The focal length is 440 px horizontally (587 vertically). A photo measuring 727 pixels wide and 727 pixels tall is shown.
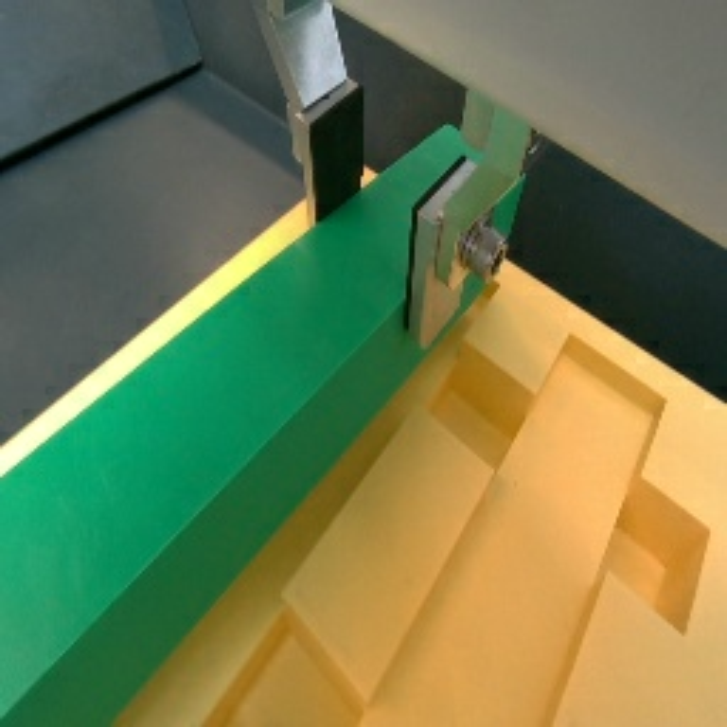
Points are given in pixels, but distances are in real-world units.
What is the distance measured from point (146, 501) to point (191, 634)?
0.053 m

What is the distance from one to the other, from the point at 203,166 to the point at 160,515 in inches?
11.14

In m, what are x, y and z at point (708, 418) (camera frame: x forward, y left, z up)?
(0.166, -0.134, -0.016)

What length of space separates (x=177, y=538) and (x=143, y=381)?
0.109 ft

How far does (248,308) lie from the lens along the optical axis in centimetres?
12.3

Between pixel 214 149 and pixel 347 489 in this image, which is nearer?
pixel 347 489

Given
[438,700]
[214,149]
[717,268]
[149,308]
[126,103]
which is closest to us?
[438,700]

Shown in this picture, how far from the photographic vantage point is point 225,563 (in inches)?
4.41

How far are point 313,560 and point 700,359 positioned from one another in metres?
0.221

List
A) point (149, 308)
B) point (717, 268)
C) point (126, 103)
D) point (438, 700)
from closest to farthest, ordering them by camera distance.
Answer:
point (438, 700), point (717, 268), point (149, 308), point (126, 103)

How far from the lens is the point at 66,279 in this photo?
26.6 centimetres

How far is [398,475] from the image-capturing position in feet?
0.492

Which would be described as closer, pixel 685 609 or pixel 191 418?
pixel 191 418

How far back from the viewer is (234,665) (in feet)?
0.415

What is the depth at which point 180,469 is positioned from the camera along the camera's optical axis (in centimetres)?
9.8

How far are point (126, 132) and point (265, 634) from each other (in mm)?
334

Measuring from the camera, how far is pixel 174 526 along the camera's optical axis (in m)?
0.092

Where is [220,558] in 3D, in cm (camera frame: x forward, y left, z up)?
(10.9, 3.3, -3.6)

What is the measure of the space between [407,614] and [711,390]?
206 mm

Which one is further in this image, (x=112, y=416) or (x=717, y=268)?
(x=717, y=268)

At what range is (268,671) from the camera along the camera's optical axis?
138mm

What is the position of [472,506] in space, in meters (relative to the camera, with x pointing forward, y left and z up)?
(0.146, -0.039, -0.036)

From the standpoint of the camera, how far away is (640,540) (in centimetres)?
16.6
